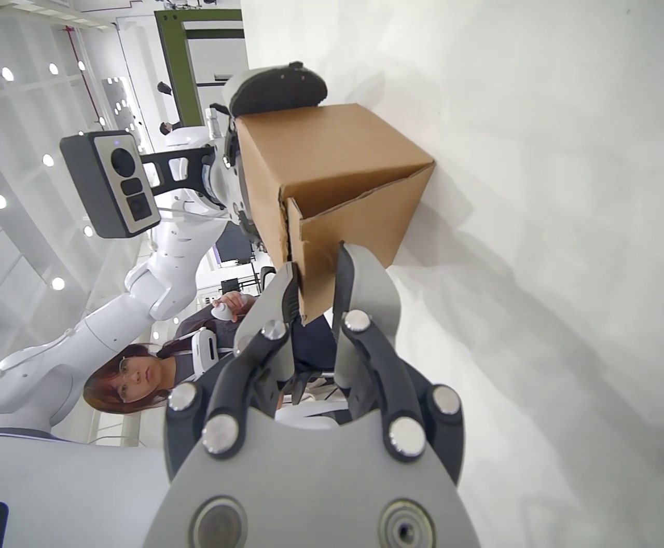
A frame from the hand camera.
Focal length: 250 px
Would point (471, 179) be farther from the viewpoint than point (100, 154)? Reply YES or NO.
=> NO.
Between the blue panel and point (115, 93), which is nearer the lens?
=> No blue panel visible.
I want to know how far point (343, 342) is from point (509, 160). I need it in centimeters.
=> 8.8 centimeters.
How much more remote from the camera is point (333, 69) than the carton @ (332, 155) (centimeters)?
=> 7.2 centimeters.
